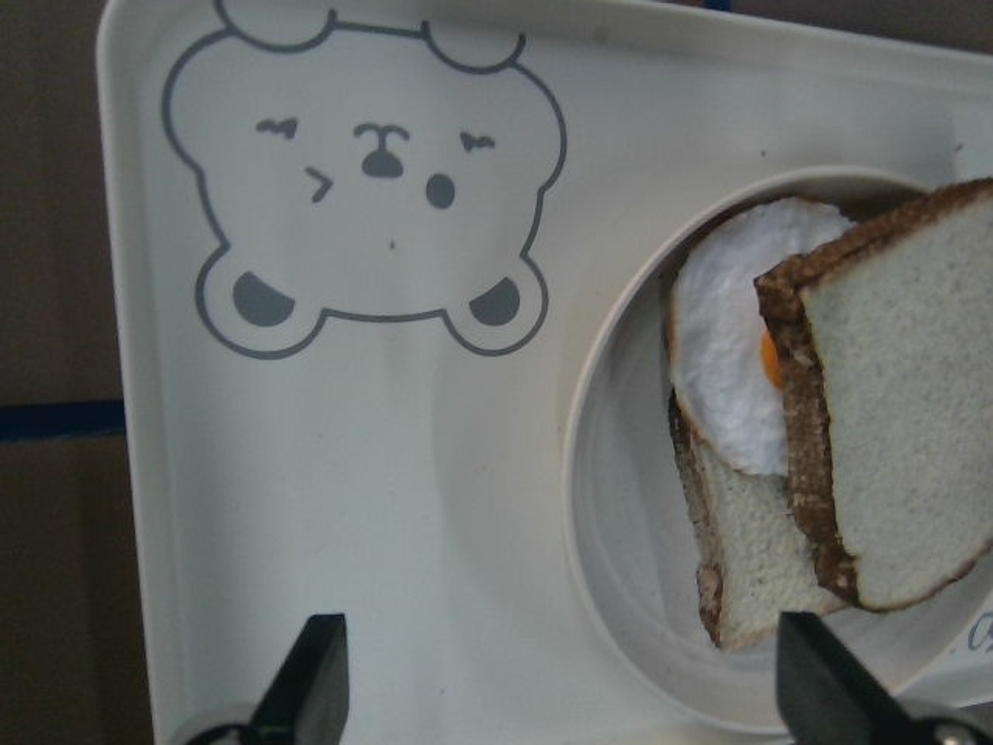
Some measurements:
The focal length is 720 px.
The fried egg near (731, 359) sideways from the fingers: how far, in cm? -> right by 5.9
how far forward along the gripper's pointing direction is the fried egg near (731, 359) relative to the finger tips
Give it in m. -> 0.071
